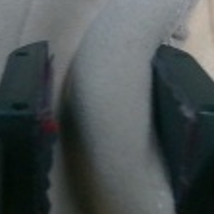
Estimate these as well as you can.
> between pixel (188, 72) and pixel (207, 62) which is further from camera
Pixel (207, 62).
> What's the distance from my viewpoint to pixel (211, 12)?
About 13 centimetres.
> What distance separates pixel (160, 24) from the camera?
About 11 centimetres.
